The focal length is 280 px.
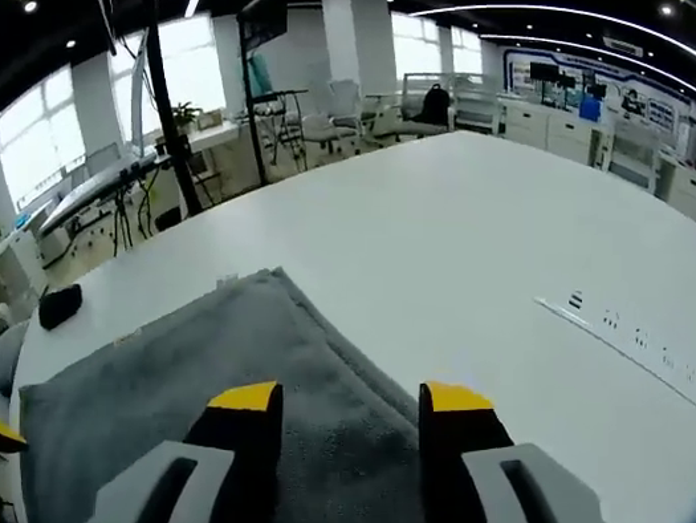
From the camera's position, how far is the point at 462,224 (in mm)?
311

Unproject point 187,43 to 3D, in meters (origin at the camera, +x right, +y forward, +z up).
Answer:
(-2.422, 2.750, 3.332)

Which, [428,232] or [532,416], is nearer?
[532,416]

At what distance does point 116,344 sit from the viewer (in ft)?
0.655

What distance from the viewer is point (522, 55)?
12.906 feet

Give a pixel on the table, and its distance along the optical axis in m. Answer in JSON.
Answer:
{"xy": [487, 236], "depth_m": 0.284}

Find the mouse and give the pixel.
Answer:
(58, 304)

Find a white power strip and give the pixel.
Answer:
(626, 347)

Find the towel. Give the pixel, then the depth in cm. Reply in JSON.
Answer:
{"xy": [222, 351], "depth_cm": 19.6}

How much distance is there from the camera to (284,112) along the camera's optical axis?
1.831m

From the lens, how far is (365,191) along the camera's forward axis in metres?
0.410

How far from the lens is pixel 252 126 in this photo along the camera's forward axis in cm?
147.6

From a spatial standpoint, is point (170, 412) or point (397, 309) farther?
point (397, 309)

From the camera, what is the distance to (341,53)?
10.879 feet

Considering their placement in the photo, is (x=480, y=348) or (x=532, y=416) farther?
(x=480, y=348)

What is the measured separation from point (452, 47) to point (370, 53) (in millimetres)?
2733

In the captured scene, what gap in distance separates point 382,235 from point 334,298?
0.106m

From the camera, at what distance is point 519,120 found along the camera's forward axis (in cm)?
184.9

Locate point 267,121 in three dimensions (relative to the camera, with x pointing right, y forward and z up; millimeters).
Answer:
(-578, 1782, 1009)

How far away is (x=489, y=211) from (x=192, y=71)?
4662 millimetres

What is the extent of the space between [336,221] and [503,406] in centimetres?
27.5
